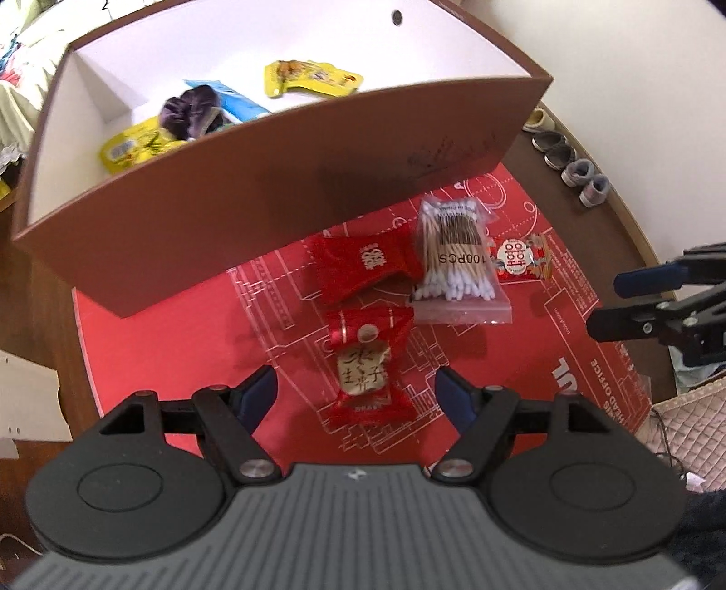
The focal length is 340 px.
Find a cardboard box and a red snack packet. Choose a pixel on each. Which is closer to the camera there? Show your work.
Cardboard box: at (447, 93), depth ≈ 16.0 cm
Red snack packet: at (349, 265), depth ≈ 21.9 cm
Compare the depths: 16.0 < 21.9
Closer: cardboard box
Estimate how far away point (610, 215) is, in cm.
129.5
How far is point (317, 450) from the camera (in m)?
0.190
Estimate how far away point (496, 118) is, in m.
0.203
